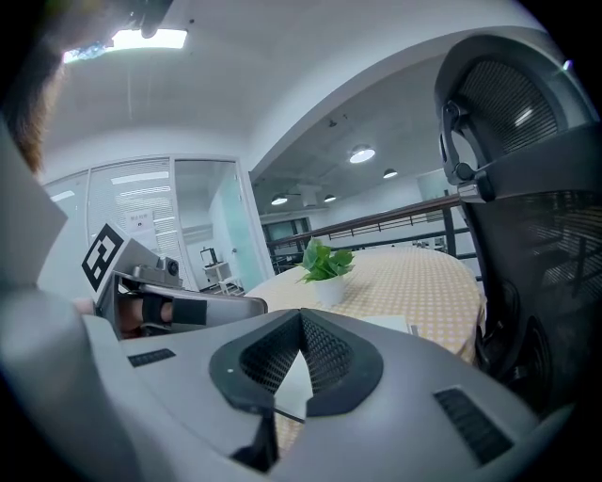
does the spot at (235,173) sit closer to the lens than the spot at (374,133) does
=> yes
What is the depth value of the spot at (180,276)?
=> Approximately 1.30 m.
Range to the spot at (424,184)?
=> I'd estimate 3.74 m.
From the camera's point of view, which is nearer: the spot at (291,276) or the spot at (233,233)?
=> The spot at (291,276) is the nearer one.
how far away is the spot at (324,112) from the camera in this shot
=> 1.17 m.
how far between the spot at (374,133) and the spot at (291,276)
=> I get 3.99 m.
